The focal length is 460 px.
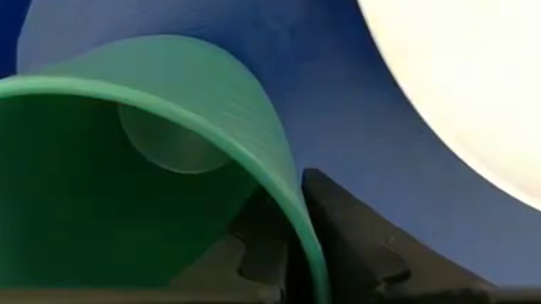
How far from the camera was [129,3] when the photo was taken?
0.529ft

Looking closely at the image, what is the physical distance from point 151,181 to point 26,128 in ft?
0.18

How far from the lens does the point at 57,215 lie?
126mm

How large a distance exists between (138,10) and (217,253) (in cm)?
12.2

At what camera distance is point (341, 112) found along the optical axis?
7.04 inches

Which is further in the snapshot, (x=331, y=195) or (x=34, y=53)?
(x=34, y=53)

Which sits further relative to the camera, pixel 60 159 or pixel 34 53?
pixel 34 53

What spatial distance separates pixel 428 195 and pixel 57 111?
14.4cm

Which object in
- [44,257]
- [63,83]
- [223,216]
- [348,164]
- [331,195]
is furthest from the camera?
[348,164]

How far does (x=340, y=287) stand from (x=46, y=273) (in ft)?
0.25

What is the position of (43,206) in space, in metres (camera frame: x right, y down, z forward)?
(-0.061, 0.015, 0.122)

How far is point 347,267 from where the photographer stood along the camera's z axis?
0.237 feet

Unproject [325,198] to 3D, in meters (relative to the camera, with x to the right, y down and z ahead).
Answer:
(0.010, 0.009, 0.089)

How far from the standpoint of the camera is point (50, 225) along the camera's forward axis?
0.402 ft

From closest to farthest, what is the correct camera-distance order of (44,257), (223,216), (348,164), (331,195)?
(331,195)
(44,257)
(223,216)
(348,164)

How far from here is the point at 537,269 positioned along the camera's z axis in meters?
0.21

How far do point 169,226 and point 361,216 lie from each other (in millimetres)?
82

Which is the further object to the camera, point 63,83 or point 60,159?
point 60,159

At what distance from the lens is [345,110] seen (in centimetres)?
17.8

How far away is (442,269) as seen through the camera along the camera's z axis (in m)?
0.06

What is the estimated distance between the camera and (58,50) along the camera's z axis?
166 mm

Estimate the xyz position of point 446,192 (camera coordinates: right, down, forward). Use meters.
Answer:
(0.072, 0.016, 0.193)
